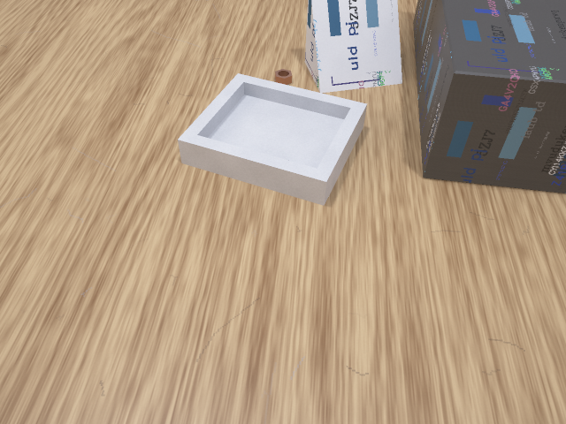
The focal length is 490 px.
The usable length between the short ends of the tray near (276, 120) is 6 centimeters.
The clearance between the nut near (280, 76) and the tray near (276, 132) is 2 centimeters.
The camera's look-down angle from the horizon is 46°.
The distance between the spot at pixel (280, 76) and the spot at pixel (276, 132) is 6 centimeters.
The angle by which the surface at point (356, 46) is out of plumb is 34°.
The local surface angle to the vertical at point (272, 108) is 90°.
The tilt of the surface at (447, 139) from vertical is 0°.
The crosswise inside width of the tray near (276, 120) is 5 centimeters.
